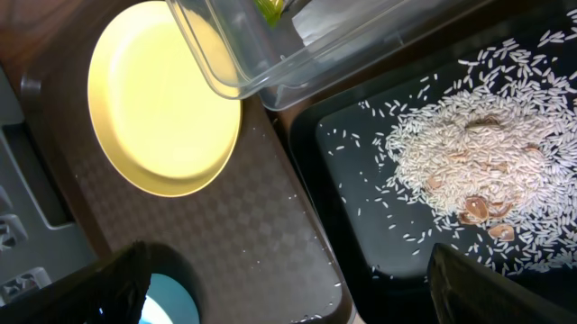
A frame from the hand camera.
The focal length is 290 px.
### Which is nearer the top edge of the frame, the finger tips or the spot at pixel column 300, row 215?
The spot at pixel column 300, row 215 is nearer the top of the frame than the finger tips.

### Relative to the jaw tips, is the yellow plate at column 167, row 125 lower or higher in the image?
In the image, the yellow plate at column 167, row 125 appears higher than the jaw tips.

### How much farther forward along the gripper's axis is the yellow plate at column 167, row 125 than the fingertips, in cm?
About 22.0 centimeters.

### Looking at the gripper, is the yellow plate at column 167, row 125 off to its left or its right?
For the yellow plate at column 167, row 125, it's left.

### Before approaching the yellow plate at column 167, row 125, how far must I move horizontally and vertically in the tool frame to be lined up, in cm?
It's 12.5 centimeters to the left and 2.2 centimeters down.

